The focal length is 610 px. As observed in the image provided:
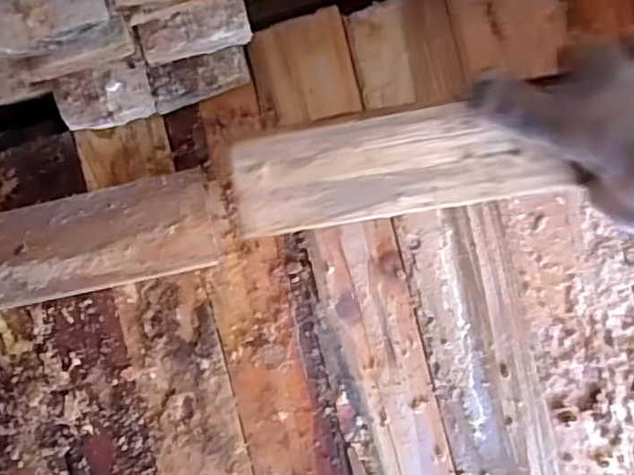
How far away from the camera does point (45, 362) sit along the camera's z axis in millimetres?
439

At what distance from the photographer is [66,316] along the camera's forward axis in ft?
1.467

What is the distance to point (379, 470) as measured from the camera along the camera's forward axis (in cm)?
45.4

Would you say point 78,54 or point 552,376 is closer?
point 78,54

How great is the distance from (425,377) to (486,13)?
26.5 centimetres

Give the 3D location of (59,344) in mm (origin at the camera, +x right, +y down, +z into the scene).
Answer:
(-202, 84, 444)

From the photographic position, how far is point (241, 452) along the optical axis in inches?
17.54

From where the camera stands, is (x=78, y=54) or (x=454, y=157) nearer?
(x=78, y=54)

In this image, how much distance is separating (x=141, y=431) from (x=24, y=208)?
7.70 inches

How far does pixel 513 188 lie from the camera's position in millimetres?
434

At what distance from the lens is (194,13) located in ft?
1.373

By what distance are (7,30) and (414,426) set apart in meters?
0.377

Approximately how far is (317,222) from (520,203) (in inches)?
6.04

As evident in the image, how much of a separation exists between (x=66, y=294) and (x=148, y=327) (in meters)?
0.068

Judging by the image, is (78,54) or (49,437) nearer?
(78,54)

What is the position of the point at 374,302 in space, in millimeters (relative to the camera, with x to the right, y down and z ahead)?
(39, 51, 468)

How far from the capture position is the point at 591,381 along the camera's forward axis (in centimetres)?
47.2

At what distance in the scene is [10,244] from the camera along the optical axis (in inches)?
17.02

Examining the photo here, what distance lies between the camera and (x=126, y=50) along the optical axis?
0.384 meters

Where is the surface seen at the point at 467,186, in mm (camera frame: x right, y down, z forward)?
(92, -29, 434)

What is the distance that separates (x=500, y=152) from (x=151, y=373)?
11.25 inches
